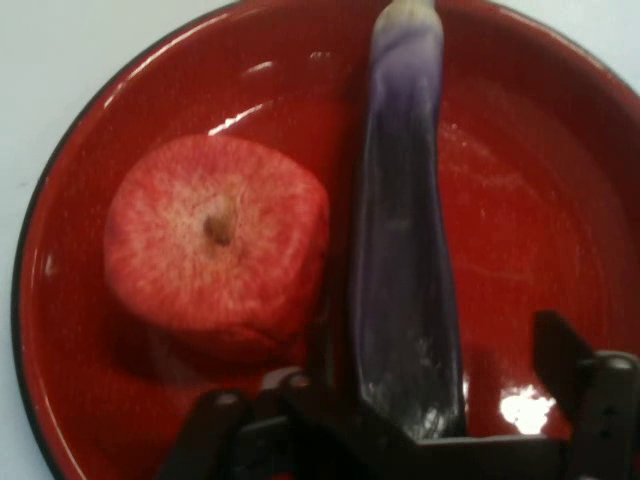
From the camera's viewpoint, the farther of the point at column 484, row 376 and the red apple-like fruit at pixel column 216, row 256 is the point at column 484, row 376.
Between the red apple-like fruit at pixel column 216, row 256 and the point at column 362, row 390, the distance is 6.0cm.
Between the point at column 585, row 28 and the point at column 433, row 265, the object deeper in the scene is the point at column 585, row 28.
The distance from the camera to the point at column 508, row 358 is 22.7cm.
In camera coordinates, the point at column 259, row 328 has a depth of 18.0cm.
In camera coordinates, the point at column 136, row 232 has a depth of 18.3cm.
